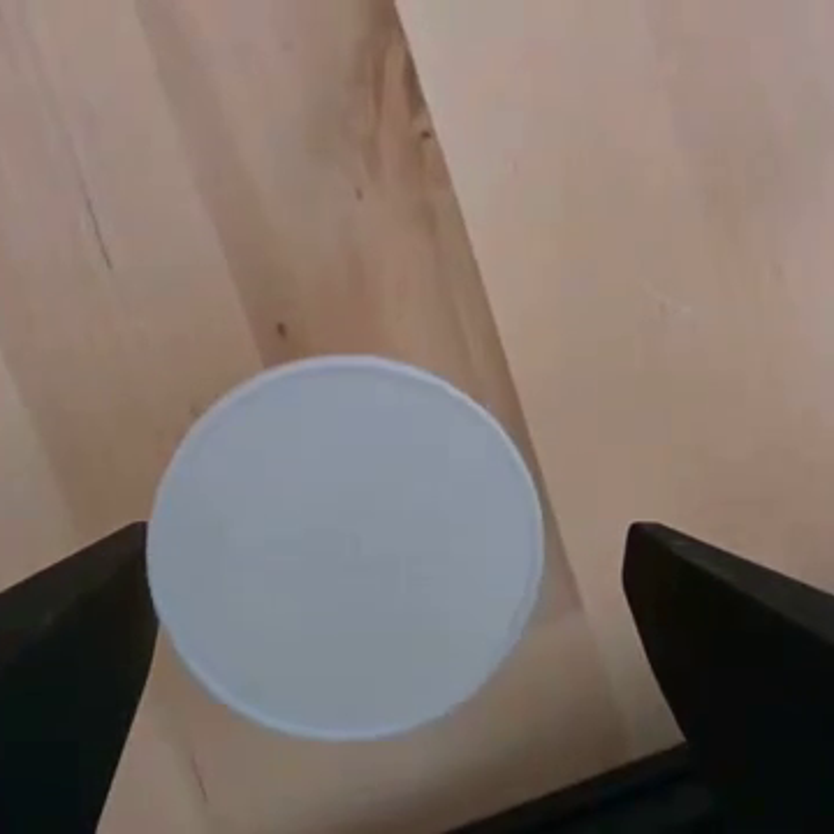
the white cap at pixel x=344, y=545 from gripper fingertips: 1.1 in.
